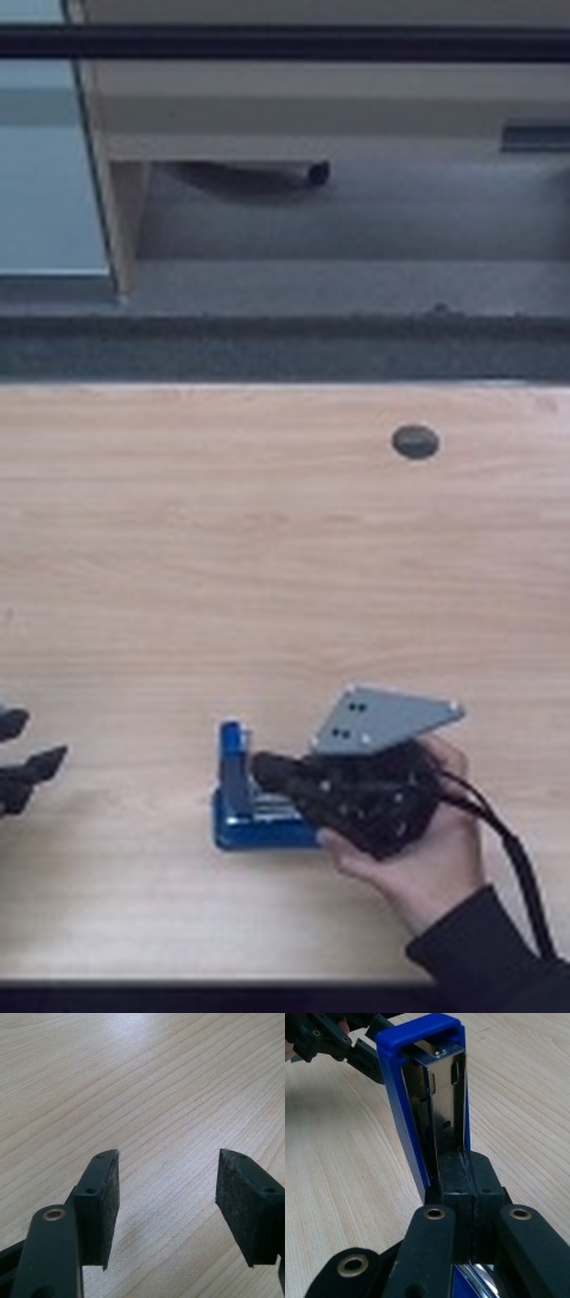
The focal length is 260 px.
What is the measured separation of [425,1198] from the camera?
8.7cm

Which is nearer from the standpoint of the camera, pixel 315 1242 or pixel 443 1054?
pixel 443 1054

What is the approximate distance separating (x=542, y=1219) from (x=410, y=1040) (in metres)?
0.06

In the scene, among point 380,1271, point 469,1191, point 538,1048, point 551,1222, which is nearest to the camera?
point 380,1271

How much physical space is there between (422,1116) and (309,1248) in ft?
0.48

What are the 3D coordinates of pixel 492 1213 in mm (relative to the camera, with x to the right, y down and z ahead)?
(19, 17, 76)

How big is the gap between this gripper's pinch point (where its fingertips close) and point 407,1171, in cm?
10.6

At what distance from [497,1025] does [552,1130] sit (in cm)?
22.1

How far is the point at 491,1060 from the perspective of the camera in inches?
12.05

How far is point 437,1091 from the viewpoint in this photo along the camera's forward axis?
80 millimetres

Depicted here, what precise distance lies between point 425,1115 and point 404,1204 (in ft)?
0.39

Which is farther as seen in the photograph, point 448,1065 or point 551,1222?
point 551,1222

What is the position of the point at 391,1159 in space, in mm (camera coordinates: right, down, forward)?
(-31, 4, 225)

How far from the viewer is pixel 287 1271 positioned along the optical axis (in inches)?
6.85

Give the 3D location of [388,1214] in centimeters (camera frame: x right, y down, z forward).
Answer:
(-2.8, 4.3, 19.0)

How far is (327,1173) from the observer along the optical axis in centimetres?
22.6

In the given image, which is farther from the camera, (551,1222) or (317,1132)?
(317,1132)

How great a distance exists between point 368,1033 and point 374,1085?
0.226 feet

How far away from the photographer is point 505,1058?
304 mm

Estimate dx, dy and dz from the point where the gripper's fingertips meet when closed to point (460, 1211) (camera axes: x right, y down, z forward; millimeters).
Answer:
(-5, 10, -35)

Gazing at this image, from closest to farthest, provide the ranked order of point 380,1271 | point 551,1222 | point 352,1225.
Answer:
point 380,1271, point 551,1222, point 352,1225

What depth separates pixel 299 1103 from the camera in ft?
1.00

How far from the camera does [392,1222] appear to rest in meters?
0.18

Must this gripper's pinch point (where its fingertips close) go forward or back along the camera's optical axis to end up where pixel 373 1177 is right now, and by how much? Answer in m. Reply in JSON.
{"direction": "forward", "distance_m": 0.103}

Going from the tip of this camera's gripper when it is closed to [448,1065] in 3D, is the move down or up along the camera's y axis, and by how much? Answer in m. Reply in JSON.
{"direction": "up", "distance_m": 0.033}

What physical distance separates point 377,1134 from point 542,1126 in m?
0.15

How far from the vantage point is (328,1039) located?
0.20m
